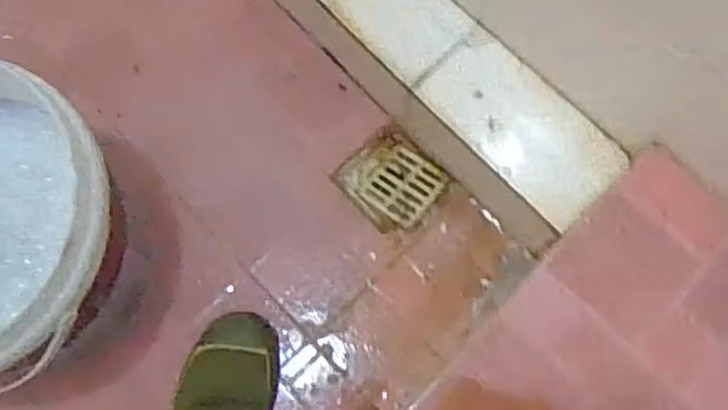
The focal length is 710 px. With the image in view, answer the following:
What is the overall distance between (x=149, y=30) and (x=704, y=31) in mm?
612

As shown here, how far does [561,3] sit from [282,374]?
465 mm

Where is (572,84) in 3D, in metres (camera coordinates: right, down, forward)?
(0.197, -0.114, 0.673)

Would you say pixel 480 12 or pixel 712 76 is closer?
pixel 712 76

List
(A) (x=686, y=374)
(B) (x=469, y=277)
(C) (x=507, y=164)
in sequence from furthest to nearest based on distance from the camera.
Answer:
1. (B) (x=469, y=277)
2. (C) (x=507, y=164)
3. (A) (x=686, y=374)

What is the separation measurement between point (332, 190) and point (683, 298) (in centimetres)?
38.9

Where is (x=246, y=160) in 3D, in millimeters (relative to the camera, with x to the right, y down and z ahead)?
(-137, -52, 828)

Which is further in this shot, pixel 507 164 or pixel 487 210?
pixel 487 210

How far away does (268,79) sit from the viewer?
2.772 feet

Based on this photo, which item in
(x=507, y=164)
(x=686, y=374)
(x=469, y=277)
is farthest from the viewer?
(x=469, y=277)

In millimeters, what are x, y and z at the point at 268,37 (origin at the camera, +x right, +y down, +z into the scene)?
(-115, -201, 853)

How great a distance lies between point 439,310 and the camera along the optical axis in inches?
30.89

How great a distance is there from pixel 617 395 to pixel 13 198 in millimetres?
563

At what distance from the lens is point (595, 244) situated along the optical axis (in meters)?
0.603

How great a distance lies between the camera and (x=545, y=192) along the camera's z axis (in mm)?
672

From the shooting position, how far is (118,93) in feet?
2.742

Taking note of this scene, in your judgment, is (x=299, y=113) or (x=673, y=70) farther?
(x=299, y=113)

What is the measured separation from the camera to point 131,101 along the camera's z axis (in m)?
0.834

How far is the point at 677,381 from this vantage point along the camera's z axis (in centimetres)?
57.7

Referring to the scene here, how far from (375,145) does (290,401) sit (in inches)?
11.93

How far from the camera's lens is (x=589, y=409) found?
571mm

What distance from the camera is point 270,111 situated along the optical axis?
0.837 metres

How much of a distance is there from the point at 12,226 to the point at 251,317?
0.826 ft
